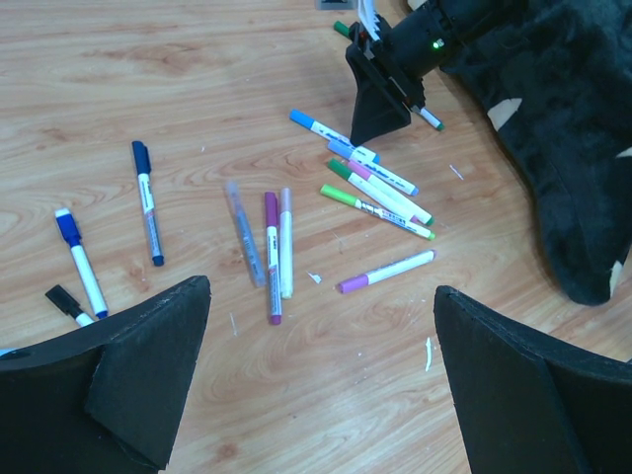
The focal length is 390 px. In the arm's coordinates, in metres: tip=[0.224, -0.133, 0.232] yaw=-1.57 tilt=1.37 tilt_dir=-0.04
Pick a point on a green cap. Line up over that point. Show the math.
Green cap: pixel (337, 167)
Where the gripper would land: (263, 377)
Error right in the picture ≈ 0.062 m
Error up in the picture ≈ 0.240 m
Picture right, in the arm's axes = (cos(yaw), sin(yaw)) = (cos(-1.57), sin(-1.57)) = (0.001, -1.000)
Picture up, in the arm's axes = (-sin(yaw), cos(yaw)) = (1.000, 0.001)
Move = error right × picture right + error up × picture up = 0.062 × (0.001, -1.000) + 0.240 × (1.000, 0.001) = (0.240, -0.062) m
Goal = tip + move = (0.224, -0.133) + (0.240, -0.062) = (0.464, -0.195) m
Length of the move = √(0.240² + (-0.062)²) = 0.248 m
Lined up already (within 0.02 m)? 0.248 ≥ 0.02, so no
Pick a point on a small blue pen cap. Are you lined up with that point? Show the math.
Small blue pen cap: pixel (69, 229)
Where the gripper would land: (263, 377)
Error right in the picture ≈ -0.188 m
Error up in the picture ≈ 0.112 m
Picture right, in the arm's axes = (cos(yaw), sin(yaw)) = (cos(-1.57), sin(-1.57)) = (0.001, -1.000)
Picture up, in the arm's axes = (-sin(yaw), cos(yaw)) = (1.000, 0.001)
Move = error right × picture right + error up × picture up = -0.188 × (0.001, -1.000) + 0.112 × (1.000, 0.001) = (0.112, 0.188) m
Goal = tip + move = (0.224, -0.133) + (0.112, 0.188) = (0.336, 0.055) m
Length of the move = √(0.112² + 0.188²) = 0.219 m
Lined up (within 0.02 m)? 0.219 ≥ 0.02, so no
